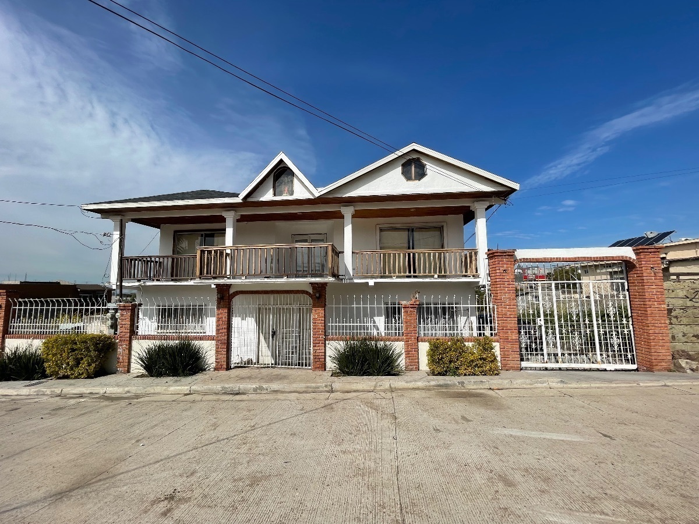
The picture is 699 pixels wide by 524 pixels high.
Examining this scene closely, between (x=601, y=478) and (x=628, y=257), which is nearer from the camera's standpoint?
(x=601, y=478)

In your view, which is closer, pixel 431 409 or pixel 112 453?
pixel 112 453

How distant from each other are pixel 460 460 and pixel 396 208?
917 cm

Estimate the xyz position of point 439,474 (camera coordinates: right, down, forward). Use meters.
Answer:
(0.99, 2.35, 3.75)

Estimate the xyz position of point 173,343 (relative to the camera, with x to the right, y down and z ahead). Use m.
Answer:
(-5.09, 2.36, 9.83)

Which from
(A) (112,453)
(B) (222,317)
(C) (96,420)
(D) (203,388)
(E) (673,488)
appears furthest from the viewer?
(B) (222,317)

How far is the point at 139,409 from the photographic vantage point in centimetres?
674

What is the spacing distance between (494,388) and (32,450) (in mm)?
8230

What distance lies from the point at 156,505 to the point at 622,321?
10.9m

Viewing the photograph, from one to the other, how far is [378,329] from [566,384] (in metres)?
5.55

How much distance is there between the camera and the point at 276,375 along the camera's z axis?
9273 mm

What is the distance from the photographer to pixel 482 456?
418 cm

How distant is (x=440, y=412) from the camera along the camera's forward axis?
19.6 feet

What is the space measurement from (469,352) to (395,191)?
19.6 feet

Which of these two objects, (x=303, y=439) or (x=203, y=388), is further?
(x=203, y=388)

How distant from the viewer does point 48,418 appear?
635cm

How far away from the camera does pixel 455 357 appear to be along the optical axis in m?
8.54

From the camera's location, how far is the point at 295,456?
4.31m

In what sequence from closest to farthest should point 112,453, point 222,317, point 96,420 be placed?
point 112,453
point 96,420
point 222,317

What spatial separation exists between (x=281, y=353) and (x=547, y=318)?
8.01 metres

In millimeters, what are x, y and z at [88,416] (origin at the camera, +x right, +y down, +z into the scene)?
(-4887, 2900, 6379)

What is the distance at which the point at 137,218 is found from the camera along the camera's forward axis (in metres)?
13.5

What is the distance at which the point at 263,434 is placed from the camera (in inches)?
203
